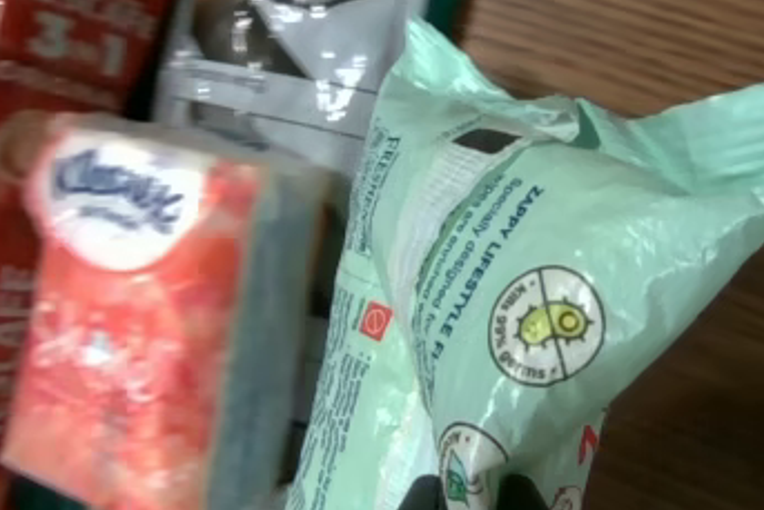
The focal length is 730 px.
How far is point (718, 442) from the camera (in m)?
0.139
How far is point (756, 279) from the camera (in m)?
0.136
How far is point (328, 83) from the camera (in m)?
0.152
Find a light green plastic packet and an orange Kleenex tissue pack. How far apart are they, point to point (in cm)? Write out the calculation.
Light green plastic packet: pixel (560, 221), depth ~ 8.7 cm
Orange Kleenex tissue pack: pixel (174, 217), depth ~ 12.5 cm
Difference across the image ~ 6.2 cm
Depth difference = 12.5 - 8.7 = 3.8 cm
Total distance = sqrt(difference across the image**2 + depth difference**2) = sqrt(6.2**2 + 3.8**2) = 7.3 cm
